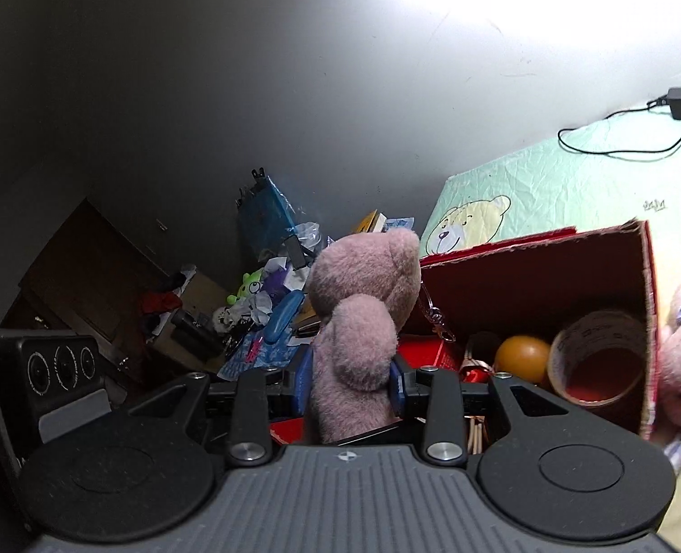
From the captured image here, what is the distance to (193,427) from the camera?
0.068m

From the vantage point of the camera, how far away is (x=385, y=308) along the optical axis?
5.73 inches

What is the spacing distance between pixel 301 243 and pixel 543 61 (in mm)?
726

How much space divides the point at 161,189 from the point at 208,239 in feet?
1.050

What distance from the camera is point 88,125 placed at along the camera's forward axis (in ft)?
3.831

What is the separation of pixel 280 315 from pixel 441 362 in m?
0.543

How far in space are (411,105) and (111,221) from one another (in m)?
2.349

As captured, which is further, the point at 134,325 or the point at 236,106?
the point at 134,325

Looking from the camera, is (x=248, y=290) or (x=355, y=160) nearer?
(x=355, y=160)

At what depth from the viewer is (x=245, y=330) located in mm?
989

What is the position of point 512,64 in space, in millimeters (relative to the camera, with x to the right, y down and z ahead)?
(278, -346, 417)

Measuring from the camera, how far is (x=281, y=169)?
2.888ft

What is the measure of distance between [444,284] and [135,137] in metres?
1.331

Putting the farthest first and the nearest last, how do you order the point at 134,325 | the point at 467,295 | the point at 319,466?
the point at 134,325 > the point at 467,295 > the point at 319,466

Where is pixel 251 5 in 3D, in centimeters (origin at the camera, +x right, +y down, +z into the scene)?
(-18.9, -55.7, 50.8)

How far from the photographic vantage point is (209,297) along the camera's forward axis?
1256 mm

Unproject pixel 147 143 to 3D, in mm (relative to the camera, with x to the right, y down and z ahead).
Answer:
(-745, -508, 1069)

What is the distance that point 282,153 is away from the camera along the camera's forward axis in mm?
830

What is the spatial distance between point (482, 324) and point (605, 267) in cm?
14.0

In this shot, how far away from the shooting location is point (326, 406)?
11.8cm

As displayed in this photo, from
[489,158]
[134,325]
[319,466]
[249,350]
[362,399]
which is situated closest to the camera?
[319,466]

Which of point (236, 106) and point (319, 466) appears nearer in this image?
point (319, 466)

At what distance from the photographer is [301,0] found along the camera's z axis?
47.2 centimetres
